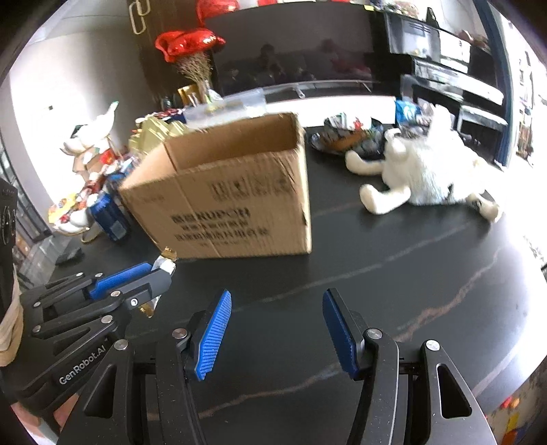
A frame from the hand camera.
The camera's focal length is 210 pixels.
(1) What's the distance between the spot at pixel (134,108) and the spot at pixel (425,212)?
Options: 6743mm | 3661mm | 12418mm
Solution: 3661mm
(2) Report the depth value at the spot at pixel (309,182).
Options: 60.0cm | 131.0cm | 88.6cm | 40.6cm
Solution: 40.6cm
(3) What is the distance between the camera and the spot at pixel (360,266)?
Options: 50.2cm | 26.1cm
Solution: 26.1cm
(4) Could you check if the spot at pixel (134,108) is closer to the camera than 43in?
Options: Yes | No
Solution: No
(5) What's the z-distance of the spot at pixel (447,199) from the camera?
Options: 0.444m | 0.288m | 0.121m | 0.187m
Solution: 0.288m
